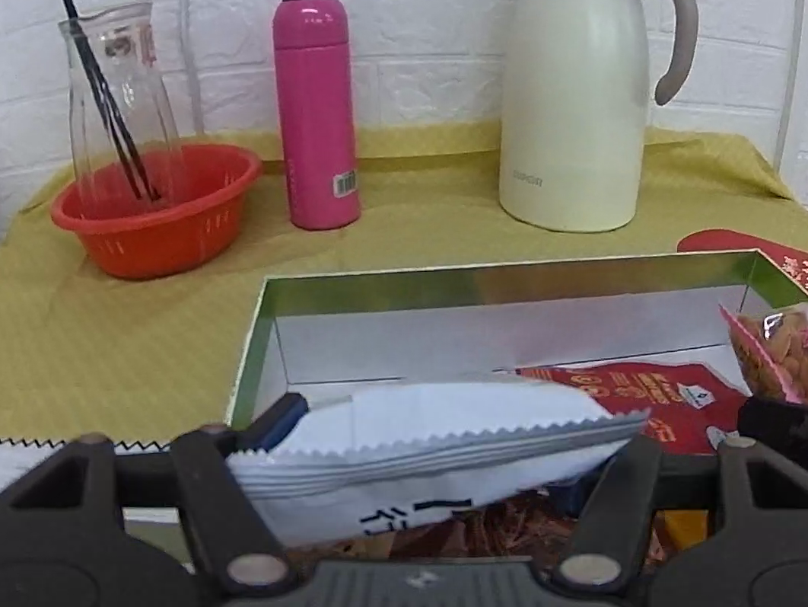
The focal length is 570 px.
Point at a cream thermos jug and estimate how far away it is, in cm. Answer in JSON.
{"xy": [576, 84], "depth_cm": 43.0}
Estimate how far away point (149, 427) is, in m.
0.269
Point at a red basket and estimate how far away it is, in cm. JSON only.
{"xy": [162, 243], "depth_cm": 38.6}
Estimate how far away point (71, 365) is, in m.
0.310
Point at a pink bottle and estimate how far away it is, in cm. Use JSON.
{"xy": [310, 23], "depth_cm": 41.0}
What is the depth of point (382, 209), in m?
0.521
